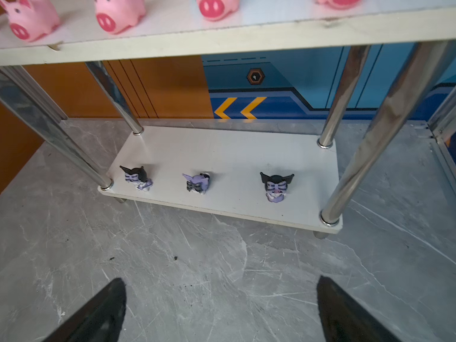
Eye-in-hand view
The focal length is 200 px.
Align with the pink pig at [33, 15]: left or right? Left
In the picture from the camera on the wrist, what's the up/down difference between the pink pig at [33, 15] and the gripper's direction line? Roughly is fine. Spell it out. Up twelve centimetres
find the forward offset of the pink pig at [33, 15] from the fingertips along the gripper's pointing direction
Roughly is fine. Spell it out. Sixteen centimetres
